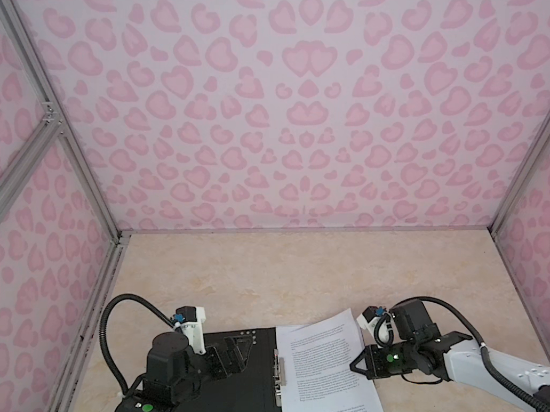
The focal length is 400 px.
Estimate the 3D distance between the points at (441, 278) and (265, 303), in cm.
50.1
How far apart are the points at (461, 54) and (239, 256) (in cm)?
74.7
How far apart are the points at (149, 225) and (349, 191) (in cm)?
62.9
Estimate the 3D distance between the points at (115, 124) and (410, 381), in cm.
90.6
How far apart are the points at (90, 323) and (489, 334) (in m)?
1.035
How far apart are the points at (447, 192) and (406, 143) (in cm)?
22.8
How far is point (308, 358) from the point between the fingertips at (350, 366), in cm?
11.3
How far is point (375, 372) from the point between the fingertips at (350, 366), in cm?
11.3
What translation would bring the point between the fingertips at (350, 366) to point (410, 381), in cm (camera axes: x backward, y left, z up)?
11.1, -9.8, -0.1
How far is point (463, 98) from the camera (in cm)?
95.6
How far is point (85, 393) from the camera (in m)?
0.916
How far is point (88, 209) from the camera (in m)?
1.140
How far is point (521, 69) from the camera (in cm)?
90.5
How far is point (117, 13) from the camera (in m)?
0.815
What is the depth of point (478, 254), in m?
1.183
